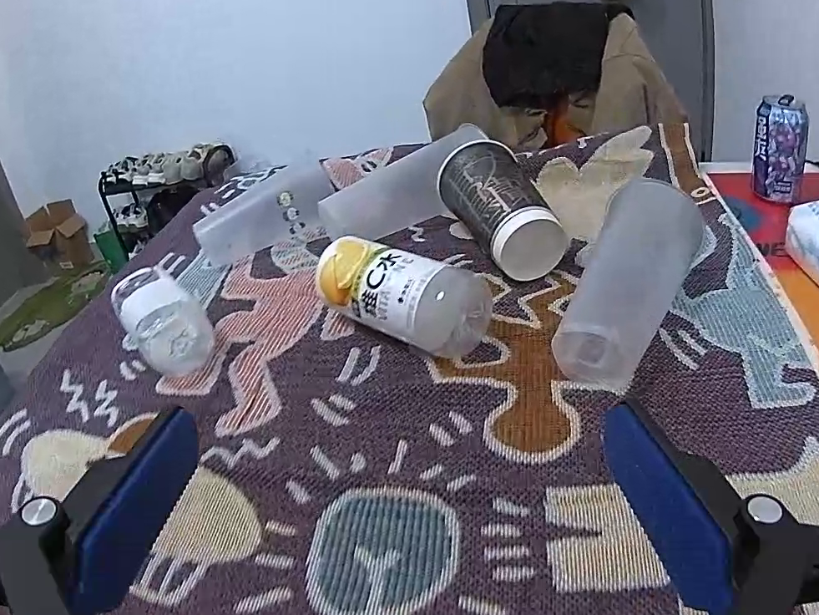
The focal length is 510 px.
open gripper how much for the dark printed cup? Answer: 6.9 centimetres.
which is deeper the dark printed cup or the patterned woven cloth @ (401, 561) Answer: The dark printed cup.
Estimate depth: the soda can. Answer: 41.9 centimetres.
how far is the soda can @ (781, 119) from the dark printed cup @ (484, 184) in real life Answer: 34.2 centimetres.
